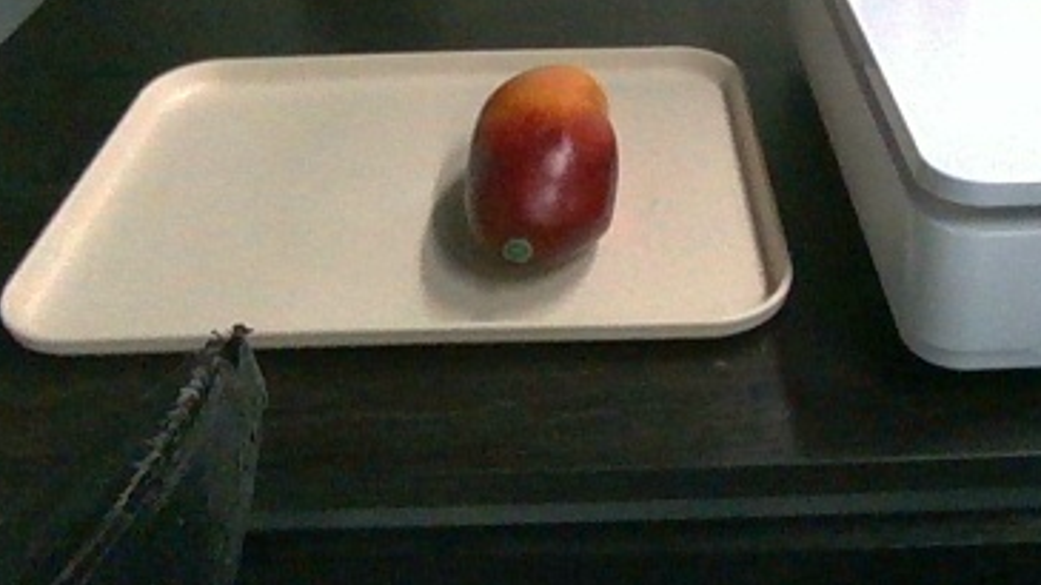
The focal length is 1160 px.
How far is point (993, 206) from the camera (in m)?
0.367
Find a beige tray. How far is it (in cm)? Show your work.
Location: (275, 198)
Edges: (58, 208), (768, 190)
Size in the image = √((768 - 58)² + (208 - 190)²) = 710 px
Real size ≈ 30.4 cm
Distance from the camera = focal length · real size / size in the image = 1160 · 30.4 / 710 = 49.7 cm
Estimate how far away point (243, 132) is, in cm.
56.4
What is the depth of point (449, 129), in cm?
55.9
